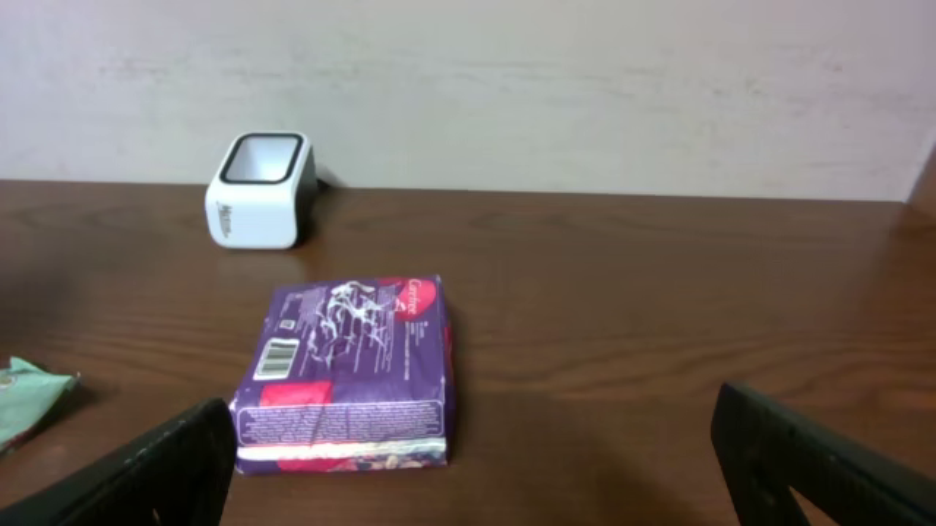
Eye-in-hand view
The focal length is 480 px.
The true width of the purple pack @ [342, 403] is 11.0 centimeters.
